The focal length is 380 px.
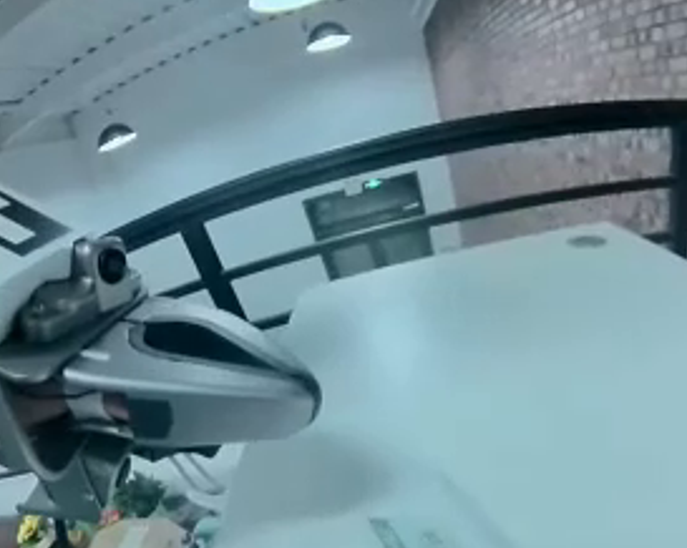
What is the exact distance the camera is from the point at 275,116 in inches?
216.63

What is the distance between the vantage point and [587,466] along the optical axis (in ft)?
0.698

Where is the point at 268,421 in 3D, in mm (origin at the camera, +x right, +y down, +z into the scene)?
(-34, 61, 156)

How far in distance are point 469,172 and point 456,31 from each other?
1594 mm

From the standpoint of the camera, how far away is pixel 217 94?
5402 mm

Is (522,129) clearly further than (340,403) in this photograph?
Yes

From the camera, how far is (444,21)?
12.740ft

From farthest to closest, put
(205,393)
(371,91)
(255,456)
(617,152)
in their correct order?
(371,91)
(617,152)
(255,456)
(205,393)

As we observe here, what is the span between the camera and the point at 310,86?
17.544 ft

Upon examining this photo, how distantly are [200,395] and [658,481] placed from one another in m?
0.288

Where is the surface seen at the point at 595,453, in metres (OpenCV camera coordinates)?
(0.184, 0.126, 0.220)

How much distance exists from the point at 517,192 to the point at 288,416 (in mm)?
3204

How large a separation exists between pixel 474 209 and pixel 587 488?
2.861 feet

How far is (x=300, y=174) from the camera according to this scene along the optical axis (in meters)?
0.969

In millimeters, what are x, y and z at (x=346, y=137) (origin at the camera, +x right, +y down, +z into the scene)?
(5, -1958, 5570)

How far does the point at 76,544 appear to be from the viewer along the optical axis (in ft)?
4.099

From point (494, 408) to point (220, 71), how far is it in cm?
609.0

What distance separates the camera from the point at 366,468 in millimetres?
280

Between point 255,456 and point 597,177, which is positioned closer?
point 255,456

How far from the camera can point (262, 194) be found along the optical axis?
3.254 ft

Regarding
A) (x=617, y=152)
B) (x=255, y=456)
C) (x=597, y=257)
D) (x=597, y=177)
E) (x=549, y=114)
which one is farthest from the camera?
(x=597, y=177)

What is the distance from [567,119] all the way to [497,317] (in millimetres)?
724

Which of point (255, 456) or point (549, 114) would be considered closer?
point (255, 456)
